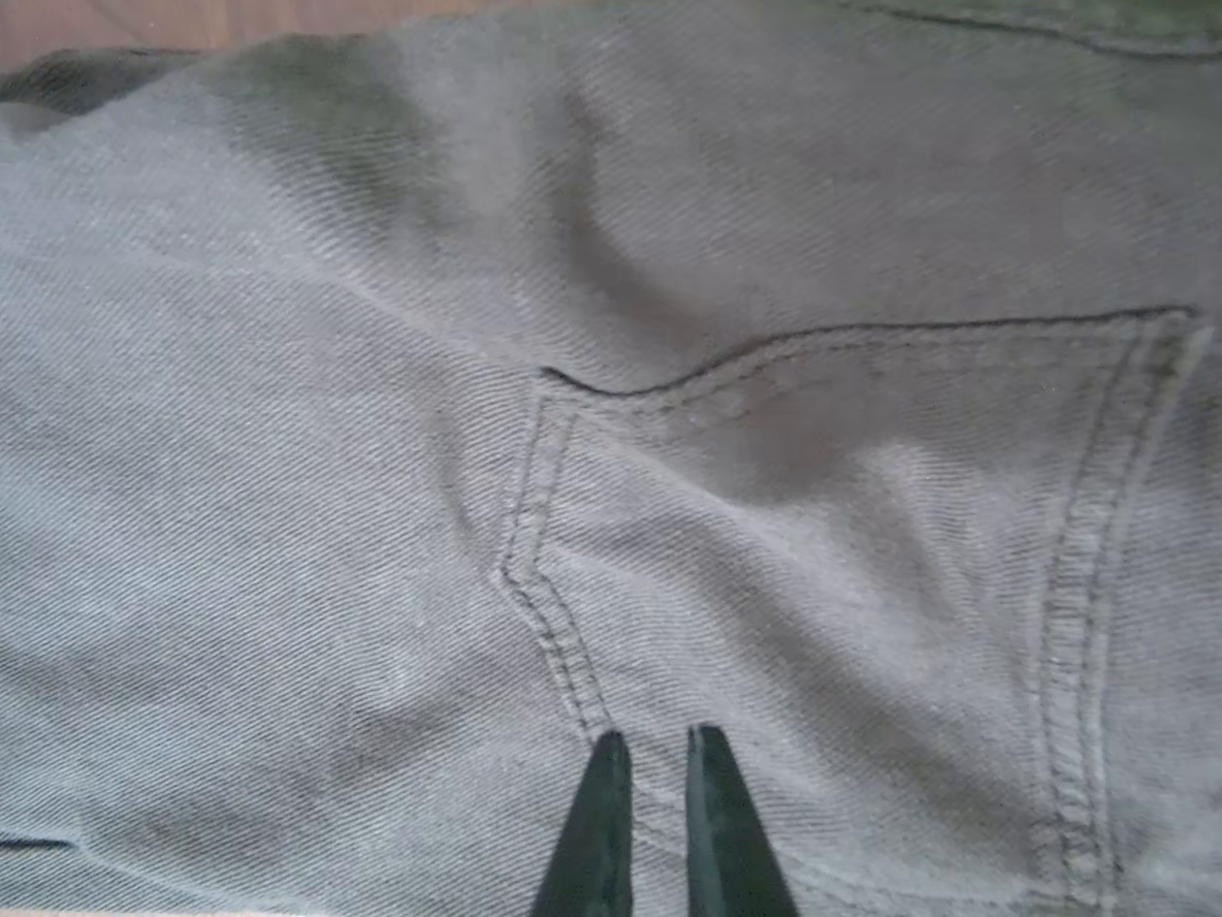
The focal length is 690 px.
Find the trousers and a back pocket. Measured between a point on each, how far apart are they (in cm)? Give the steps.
Trousers: at (985, 373), depth ≈ 12.6 cm
Back pocket: at (813, 540), depth ≈ 13.3 cm
Gap across the image ≈ 4.2 cm
Depth gap = 13.3 - 12.6 = 0.7 cm
Distance = √(gap across the image² + depth gap²) = √(4.2² + 0.7²) = 4.3 cm
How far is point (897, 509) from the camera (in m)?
0.129
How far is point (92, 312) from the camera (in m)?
0.152
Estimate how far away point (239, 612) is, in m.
0.162
